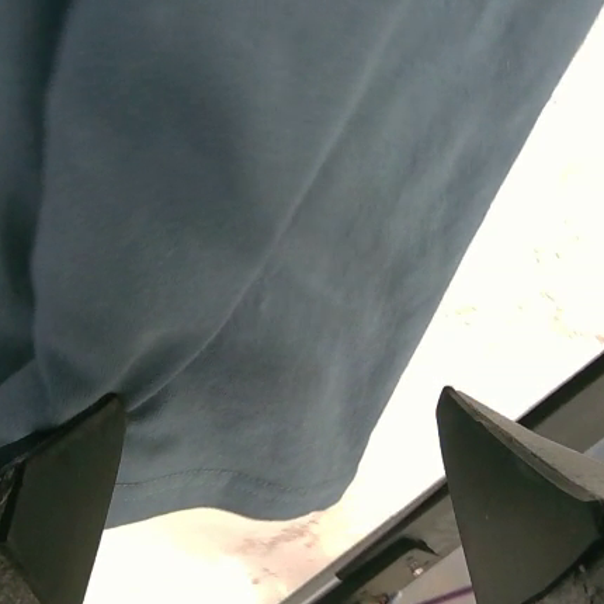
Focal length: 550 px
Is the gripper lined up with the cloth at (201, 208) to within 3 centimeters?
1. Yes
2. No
2
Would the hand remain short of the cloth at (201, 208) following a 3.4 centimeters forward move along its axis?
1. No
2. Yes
1
